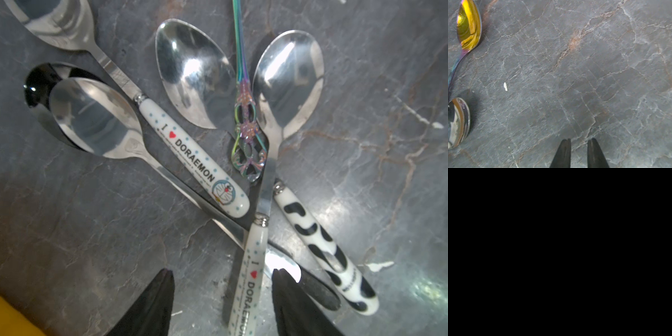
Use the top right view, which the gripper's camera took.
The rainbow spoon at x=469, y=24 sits 16.0 cm from the gripper's fingertips.
